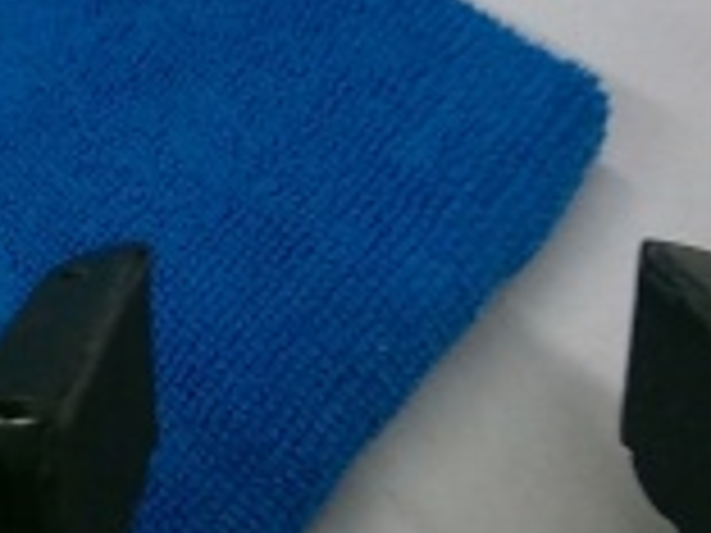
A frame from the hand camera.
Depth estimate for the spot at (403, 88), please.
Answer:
Close to 0.149 metres.
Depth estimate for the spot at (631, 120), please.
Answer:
Close to 0.149 metres.
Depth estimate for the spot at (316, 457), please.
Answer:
Close to 0.128 metres.
